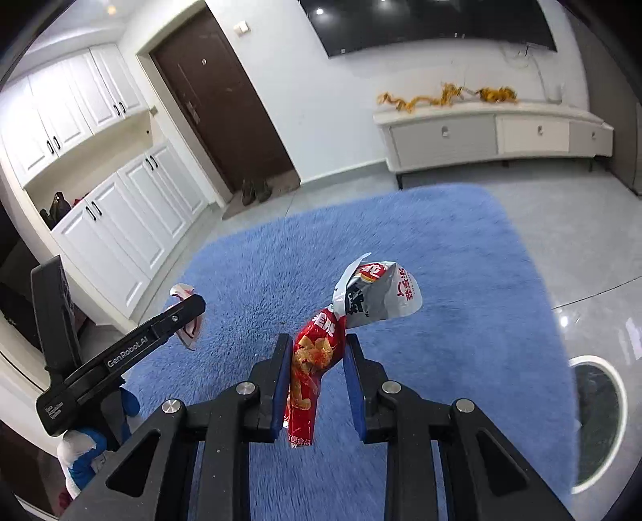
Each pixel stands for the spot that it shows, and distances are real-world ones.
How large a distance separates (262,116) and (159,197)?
113.6 centimetres

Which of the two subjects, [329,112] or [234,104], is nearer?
[329,112]

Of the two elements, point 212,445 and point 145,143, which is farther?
point 145,143

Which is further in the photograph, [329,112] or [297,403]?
[329,112]

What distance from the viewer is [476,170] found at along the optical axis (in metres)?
1.125

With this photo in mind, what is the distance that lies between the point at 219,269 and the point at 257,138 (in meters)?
2.055

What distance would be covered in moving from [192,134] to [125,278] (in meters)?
1.514

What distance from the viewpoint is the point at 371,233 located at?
0.317 metres

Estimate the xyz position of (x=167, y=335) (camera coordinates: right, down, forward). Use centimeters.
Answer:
(-12.1, 4.6, 17.0)

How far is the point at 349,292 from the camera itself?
0.122 metres

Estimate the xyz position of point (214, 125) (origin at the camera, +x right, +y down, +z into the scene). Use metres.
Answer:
(-0.987, -1.478, 1.898)

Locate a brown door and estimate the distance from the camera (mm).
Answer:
(225,96), 1673 mm

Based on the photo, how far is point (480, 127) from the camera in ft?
2.849

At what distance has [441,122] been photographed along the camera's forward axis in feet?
2.989

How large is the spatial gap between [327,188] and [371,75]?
834 mm

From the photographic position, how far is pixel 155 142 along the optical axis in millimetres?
1784

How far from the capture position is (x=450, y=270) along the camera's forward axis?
0.231 m

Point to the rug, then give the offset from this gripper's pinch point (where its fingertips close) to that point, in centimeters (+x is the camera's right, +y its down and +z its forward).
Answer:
(461, 249), offset (16.0, -7.0, 11.3)

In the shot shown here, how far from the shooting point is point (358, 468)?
0.142 m
